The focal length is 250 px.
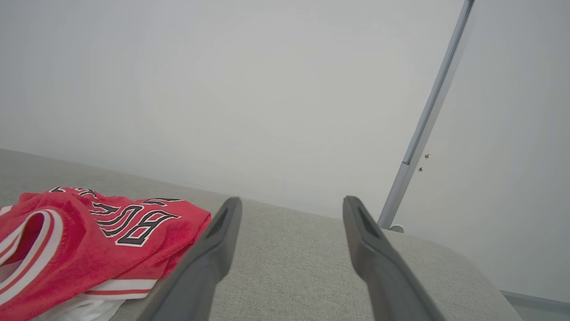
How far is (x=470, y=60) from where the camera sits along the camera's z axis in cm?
53.3

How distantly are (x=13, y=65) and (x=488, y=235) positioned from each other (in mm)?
1297

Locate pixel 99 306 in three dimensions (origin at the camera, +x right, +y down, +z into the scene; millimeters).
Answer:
(-156, 123, 202)

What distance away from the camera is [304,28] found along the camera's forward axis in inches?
19.41

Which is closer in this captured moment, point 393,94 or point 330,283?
point 330,283

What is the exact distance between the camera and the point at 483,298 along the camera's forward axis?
366 mm

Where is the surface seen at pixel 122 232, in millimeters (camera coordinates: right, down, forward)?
(-164, 73, 247)

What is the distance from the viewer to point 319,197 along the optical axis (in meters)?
0.62

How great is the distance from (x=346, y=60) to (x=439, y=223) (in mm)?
520

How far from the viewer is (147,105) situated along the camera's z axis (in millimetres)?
559

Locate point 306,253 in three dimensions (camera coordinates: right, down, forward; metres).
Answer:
(0.031, 0.134, 0.356)

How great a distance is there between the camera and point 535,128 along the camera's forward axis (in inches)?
22.81

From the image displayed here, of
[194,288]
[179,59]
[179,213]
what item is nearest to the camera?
[194,288]

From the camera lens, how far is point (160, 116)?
56.7 cm

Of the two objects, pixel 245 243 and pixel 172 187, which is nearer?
pixel 245 243

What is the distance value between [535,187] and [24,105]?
1.32 metres

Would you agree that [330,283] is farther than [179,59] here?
No

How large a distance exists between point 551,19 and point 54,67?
1.10 meters

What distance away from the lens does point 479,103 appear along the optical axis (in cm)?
56.6

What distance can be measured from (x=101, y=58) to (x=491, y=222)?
106.4cm

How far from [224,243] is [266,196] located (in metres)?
0.55

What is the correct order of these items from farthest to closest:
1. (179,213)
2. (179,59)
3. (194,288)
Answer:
(179,59) → (179,213) → (194,288)

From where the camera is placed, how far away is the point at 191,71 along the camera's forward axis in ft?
1.73
